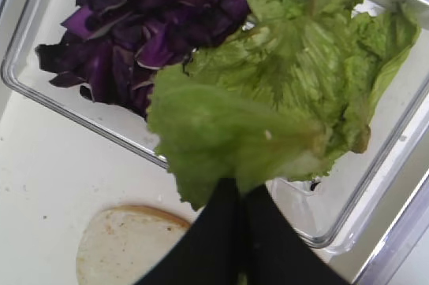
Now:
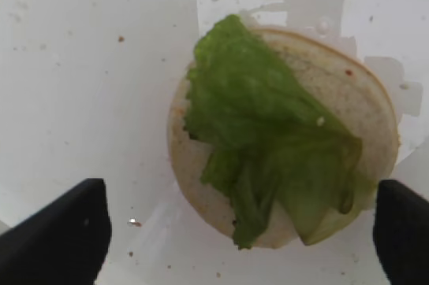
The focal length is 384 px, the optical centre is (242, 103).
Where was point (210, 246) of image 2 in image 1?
out of view
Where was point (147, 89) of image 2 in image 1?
[63, 245]
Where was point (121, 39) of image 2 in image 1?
[44, 218]
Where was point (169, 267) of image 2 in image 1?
out of view
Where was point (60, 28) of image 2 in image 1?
[7, 216]
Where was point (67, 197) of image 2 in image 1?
on the gripper
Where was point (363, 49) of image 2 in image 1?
[182, 209]
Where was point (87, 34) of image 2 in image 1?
[23, 217]
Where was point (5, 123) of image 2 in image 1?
out of view
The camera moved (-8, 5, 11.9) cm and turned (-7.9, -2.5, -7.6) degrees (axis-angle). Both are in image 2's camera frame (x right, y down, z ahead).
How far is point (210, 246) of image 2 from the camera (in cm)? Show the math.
In image 1: out of view, so can't triangulate
Depth ≈ 18.2 cm
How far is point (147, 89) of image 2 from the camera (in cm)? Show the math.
In image 1: (63, 245)
Lens distortion: small
With the camera's turn undone = (63, 245) rotated by (7.9, 2.5, 7.6) degrees = (76, 163)
Disparity in y = 163 - 89 = 74 px
Pixels from centre = 163 - 103 = 60 px
Depth = (focal length × move down - pixels from centre × move ahead) / disparity = (384 × 5 - 60 × 11.9) / 74 = (1920 - 714) / 74 = 1206 / 74 = 16.3 cm
